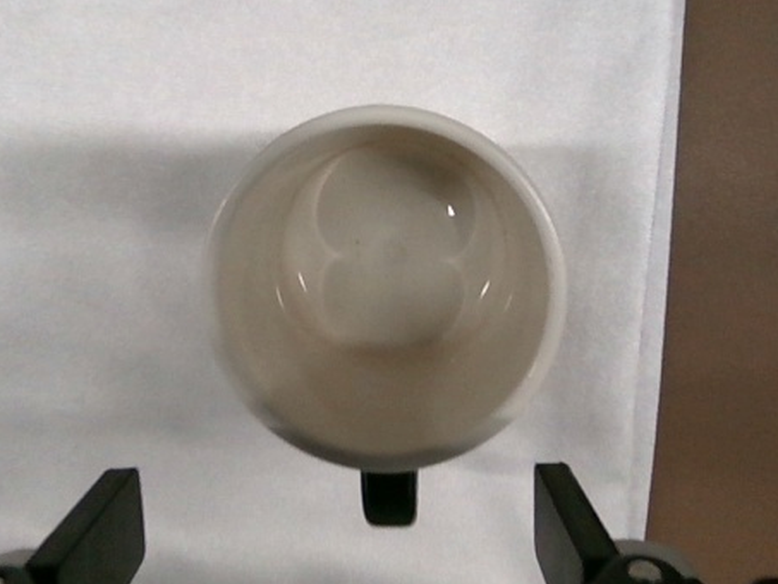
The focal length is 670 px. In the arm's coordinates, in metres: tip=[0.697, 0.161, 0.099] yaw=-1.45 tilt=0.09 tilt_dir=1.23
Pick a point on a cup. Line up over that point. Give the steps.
Cup: at (389, 280)
Where the gripper would land: (353, 430)
Offset right in the image ~ 0.007 m
Offset up in the image ~ 0.034 m
Image right, in the arm's axes = (cos(yaw), sin(yaw)) = (cos(-1.45), sin(-1.45)) = (0.121, -0.993)
Image up, in the arm's axes = (-sin(yaw), cos(yaw)) = (0.993, 0.121)
Move = offset right * image right + offset up * image up = 0.007 * (0.121, -0.993) + 0.034 * (0.993, 0.121) = (0.035, -0.003) m
Target = tip + move = (0.697, 0.161) + (0.035, -0.003) = (0.732, 0.158) m
Distance to move = sqrt(0.035**2 + (-0.003)**2) = 0.035 m
Already lined up (within 0.02 m)? 0.035 >= 0.02, so no
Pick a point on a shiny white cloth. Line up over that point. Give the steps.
Shiny white cloth: at (83, 11)
Where the gripper would land: (353, 430)
Offset right in the image ~ -0.110 m
Offset up in the image ~ 0.139 m
Image right, in the arm's axes = (cos(yaw), sin(yaw)) = (cos(-1.45), sin(-1.45)) = (0.121, -0.993)
Image up, in the arm's axes = (-sin(yaw), cos(yaw)) = (0.993, 0.121)
Move = offset right * image right + offset up * image up = -0.110 * (0.121, -0.993) + 0.139 * (0.993, 0.121) = (0.125, 0.126) m
Target = tip + move = (0.697, 0.161) + (0.125, 0.126) = (0.822, 0.287) m
Distance to move = sqrt(0.125**2 + 0.126**2) = 0.177 m
Already lined up (within 0.02 m)? 0.177 >= 0.02, so no
